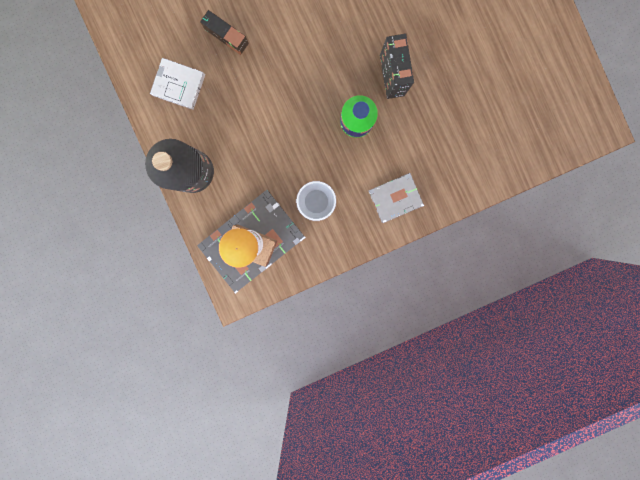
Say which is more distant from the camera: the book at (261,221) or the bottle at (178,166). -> The book.
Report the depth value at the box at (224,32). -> 1.52 meters.
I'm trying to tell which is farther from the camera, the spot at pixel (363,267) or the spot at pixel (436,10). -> The spot at pixel (363,267).
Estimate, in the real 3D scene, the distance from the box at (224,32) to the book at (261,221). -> 0.37 meters.
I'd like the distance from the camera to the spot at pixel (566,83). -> 1.59 meters.
